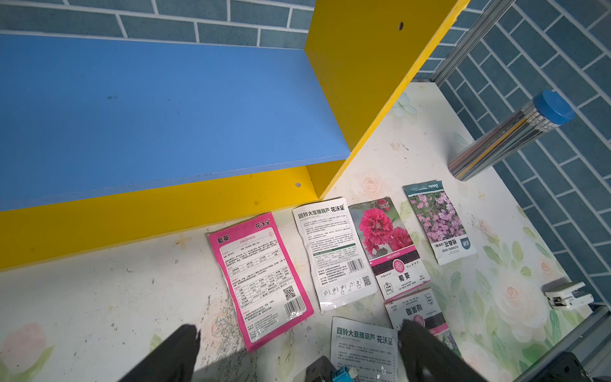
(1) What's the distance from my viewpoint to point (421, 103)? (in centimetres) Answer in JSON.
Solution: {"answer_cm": 64.9}
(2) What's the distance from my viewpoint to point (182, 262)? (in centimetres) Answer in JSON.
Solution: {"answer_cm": 31.7}
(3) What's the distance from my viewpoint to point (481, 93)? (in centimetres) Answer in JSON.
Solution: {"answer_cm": 64.2}
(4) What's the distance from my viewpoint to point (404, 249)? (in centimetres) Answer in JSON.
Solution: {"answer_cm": 42.3}
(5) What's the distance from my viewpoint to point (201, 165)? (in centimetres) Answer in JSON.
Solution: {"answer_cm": 22.9}
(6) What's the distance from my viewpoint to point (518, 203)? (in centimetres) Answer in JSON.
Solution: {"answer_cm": 61.7}
